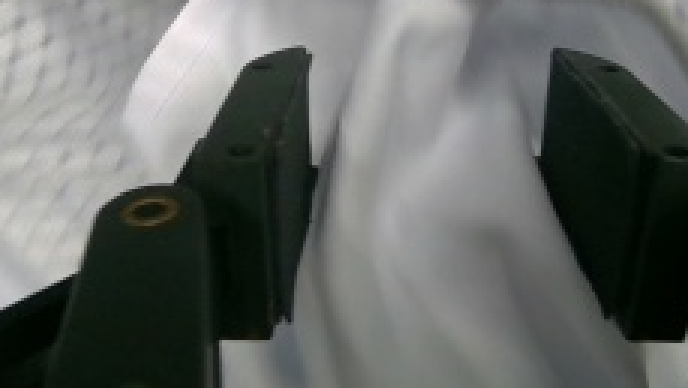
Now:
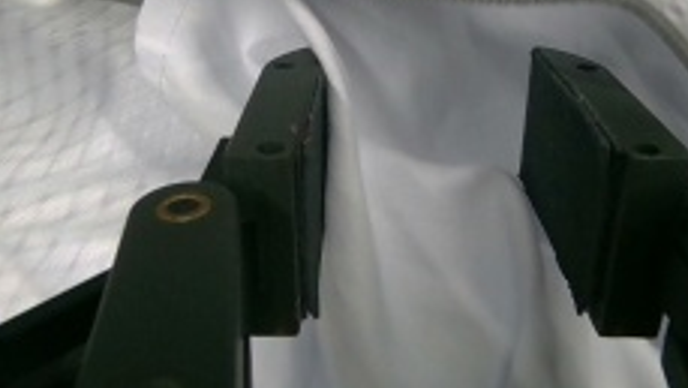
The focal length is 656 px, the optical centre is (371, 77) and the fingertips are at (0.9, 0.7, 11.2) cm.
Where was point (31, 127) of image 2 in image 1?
[90, 86]
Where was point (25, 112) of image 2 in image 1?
[85, 73]
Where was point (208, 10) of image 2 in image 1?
out of view
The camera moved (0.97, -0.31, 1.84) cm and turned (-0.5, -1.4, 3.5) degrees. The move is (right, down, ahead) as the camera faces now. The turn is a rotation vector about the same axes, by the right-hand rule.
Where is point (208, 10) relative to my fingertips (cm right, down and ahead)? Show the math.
Match in image 1: out of view, so can't triangulate
Estimated depth ≈ 11.8 cm
Right of the camera = (x - centre x) * depth / focal length = (208 - 371) * 11.8 / 656 = -2.9 cm
Down from the camera = (y - centre y) * depth / focal length = (10 - 77) * 11.8 / 656 = -1.2 cm
Offset = (right, down, depth) - fingertips = (-2.9, -1.2, 11.8) - (0.9, 0.7, 11.2) = (-3.8, -1.9, 0.6) cm
Between the fingers? maybe
